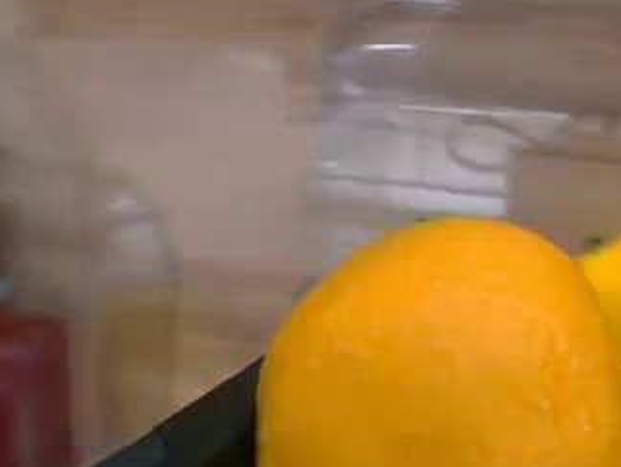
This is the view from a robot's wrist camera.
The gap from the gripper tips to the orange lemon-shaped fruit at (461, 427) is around 41 millimeters.
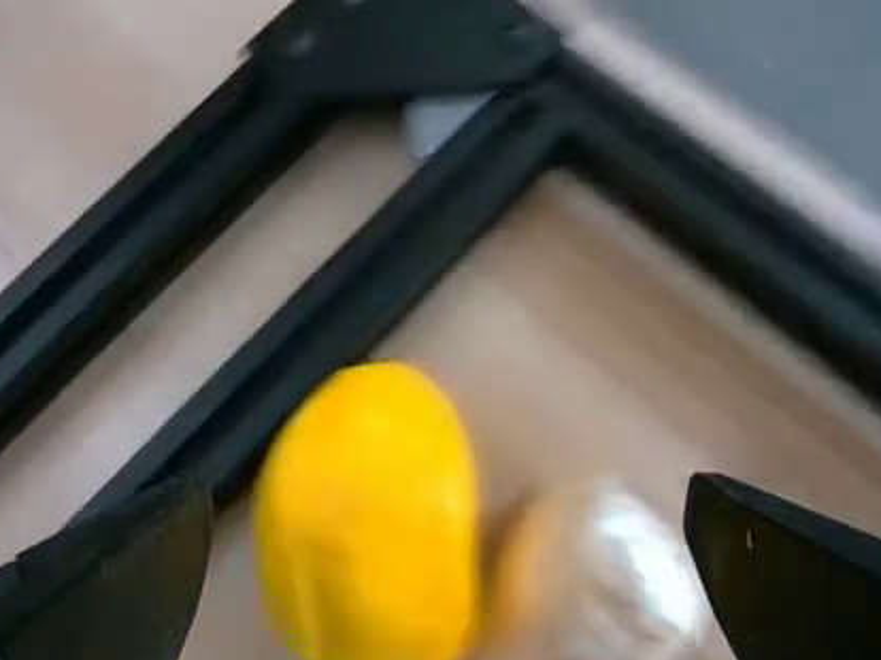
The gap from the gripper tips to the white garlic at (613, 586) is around 44 millimeters.
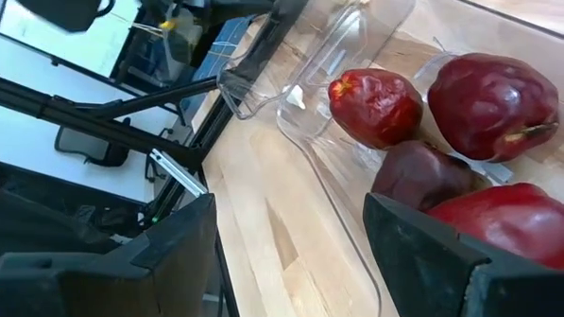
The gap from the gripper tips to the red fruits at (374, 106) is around 181 millimeters.
